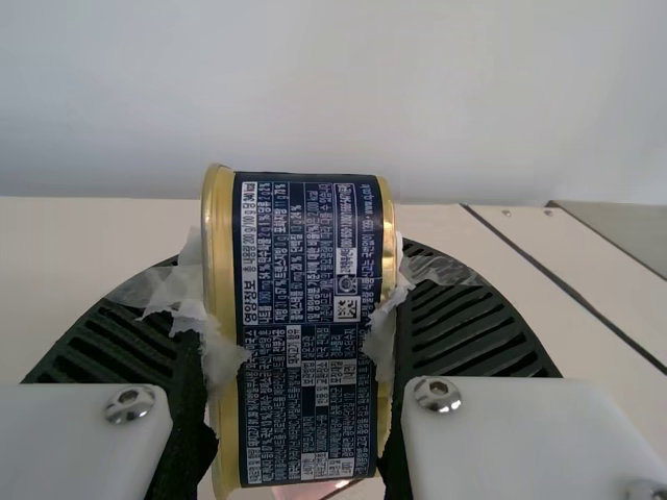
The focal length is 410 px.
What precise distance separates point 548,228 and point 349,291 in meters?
0.577

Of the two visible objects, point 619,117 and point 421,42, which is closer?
point 421,42

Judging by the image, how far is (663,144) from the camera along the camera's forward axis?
718mm

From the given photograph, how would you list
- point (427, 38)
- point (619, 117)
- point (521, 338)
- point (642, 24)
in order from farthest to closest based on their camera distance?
point (619, 117)
point (642, 24)
point (427, 38)
point (521, 338)

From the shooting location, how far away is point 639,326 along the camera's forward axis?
45.7 cm

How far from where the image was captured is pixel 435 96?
0.485 metres

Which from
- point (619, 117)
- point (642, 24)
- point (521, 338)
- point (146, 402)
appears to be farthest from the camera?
point (619, 117)

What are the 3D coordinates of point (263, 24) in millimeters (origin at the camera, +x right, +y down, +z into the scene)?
(-66, -204, 376)

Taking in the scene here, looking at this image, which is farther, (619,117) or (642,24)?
(619,117)

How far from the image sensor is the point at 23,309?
9.42 inches

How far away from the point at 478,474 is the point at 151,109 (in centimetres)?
41.6

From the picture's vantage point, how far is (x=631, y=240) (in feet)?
2.255

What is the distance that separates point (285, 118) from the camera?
43.9 cm

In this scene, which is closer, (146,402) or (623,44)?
(146,402)

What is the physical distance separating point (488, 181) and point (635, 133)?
296 millimetres

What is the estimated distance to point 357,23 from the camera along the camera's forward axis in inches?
15.90

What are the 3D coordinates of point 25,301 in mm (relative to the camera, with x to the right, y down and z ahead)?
(-187, 35, 244)

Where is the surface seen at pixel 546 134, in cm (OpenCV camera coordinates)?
(30.8, -15.8, 58.4)

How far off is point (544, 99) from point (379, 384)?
56.0 centimetres

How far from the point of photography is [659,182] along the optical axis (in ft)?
2.613

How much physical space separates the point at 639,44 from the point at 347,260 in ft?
2.165

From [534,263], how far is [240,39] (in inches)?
15.69

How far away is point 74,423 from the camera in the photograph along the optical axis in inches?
2.50
